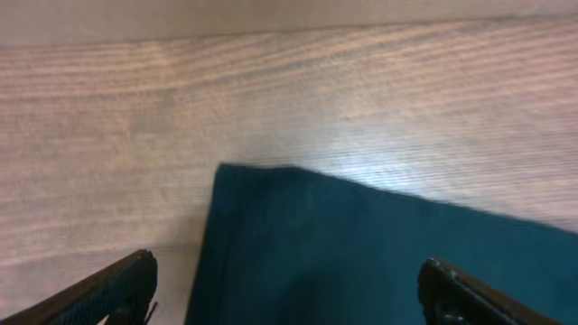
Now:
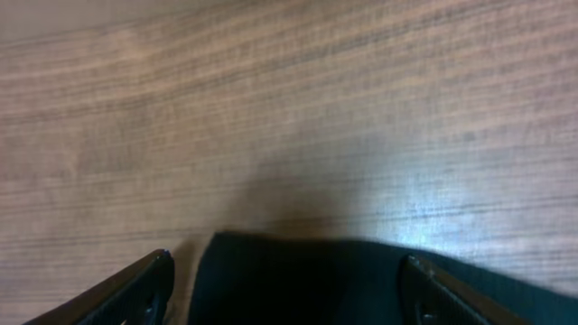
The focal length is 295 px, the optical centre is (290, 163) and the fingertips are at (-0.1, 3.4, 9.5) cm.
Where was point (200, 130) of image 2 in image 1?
[207, 110]
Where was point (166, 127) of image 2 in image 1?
[186, 108]
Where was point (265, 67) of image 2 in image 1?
[245, 75]
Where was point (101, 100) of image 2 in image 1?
[142, 89]
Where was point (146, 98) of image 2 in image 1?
[172, 90]
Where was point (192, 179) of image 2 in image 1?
[204, 138]
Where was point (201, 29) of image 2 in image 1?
[204, 49]
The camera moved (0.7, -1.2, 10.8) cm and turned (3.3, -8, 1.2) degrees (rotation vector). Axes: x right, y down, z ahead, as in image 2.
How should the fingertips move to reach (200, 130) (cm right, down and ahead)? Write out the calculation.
Match in image 1: (207, 110)
Lens distortion: small
Without the rotation = (207, 110) rotated by (-3.3, 8, -1.2) degrees = (250, 130)
Disparity in x = 250 - 200 = 50 px
Pixels from centre = 250 - 290 = -40 px
Depth = (focal length · move right - pixels from centre · move ahead) / disparity = (295 · 0.7 - (-40) · 10.8) / 50 = (206.5 - (-432)) / 50 = 638.5 / 50 = 12.8 cm
Right of the camera = (x - centre x) · depth / focal length = (200 - 290) · 12.8 / 295 = -3.9 cm
Down from the camera = (y - centre y) · depth / focal length = (130 - 163) · 12.8 / 295 = -1.4 cm
From the fingertips = (right, down, depth) - fingertips = (-3.9, -1.4, 12.8) - (-0.1, 3.4, 9.5) = (-3.8, -4.8, 3.3) cm
Would closing now pinch that exact spot? no
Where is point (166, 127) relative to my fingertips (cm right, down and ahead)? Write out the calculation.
Match in image 1: (186, 108)
Lens distortion: small
Without the rotation = (186, 108) rotated by (-3.3, 8, -1.2) degrees = (230, 129)
Disparity in x = 230 - 166 = 64 px
Pixels from centre = 230 - 290 = -60 px
Depth = (focal length · move right - pixels from centre · move ahead) / disparity = (295 · 0.7 - (-60) · 10.8) / 64 = (206.5 - (-648)) / 64 = 854.5 / 64 = 13.4 cm
Right of the camera = (x - centre x) · depth / focal length = (166 - 290) · 13.4 / 295 = -5.6 cm
Down from the camera = (y - centre y) · depth / focal length = (127 - 163) · 13.4 / 295 = -1.6 cm
From the fingertips = (right, down, depth) - fingertips = (-5.6, -1.6, 13.4) - (-0.1, 3.4, 9.5) = (-5.5, -5.0, 3.9) cm
Would closing now pinch that exact spot? no
